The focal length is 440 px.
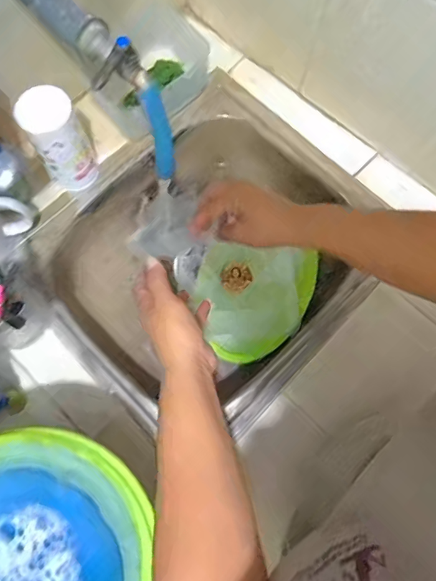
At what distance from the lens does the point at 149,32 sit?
2.121ft

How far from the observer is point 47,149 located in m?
0.497

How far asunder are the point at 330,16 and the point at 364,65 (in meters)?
0.070

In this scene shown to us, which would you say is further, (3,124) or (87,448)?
(3,124)

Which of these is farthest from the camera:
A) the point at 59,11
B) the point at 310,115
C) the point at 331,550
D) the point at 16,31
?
the point at 310,115

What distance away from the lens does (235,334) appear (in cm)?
62.1

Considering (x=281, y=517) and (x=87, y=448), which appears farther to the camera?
(x=281, y=517)

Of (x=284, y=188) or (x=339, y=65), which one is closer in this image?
(x=339, y=65)

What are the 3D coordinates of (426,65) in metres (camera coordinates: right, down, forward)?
(0.229, -0.248, 0.477)

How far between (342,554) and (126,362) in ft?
1.286

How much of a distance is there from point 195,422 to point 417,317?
343 mm

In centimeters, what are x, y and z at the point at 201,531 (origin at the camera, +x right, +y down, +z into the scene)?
(-1.3, 18.1, 33.5)

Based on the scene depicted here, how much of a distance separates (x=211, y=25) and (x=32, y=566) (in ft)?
2.364

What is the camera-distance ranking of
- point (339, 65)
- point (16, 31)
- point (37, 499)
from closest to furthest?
point (37, 499) → point (16, 31) → point (339, 65)

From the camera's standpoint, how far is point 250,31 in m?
0.617

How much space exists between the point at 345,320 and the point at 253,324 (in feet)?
0.410

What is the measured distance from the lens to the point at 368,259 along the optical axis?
0.428m

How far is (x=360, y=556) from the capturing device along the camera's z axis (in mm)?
276

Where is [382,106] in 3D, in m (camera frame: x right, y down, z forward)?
(0.213, -0.241, 0.565)

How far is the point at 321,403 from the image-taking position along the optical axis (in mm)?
541

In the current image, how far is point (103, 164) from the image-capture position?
61.5cm

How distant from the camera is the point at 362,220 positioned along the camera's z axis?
16.62 inches

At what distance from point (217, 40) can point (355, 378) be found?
1.782 feet
